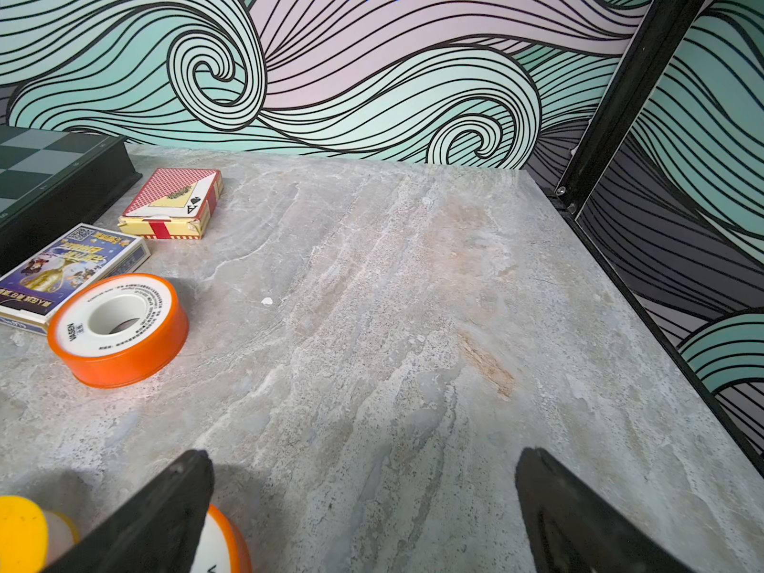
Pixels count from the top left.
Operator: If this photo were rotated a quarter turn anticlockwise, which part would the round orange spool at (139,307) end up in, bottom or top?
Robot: bottom
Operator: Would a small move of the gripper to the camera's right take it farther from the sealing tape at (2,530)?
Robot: yes
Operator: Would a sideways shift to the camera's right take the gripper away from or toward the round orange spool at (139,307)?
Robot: away from
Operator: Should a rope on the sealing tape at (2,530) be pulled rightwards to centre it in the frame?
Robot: yes
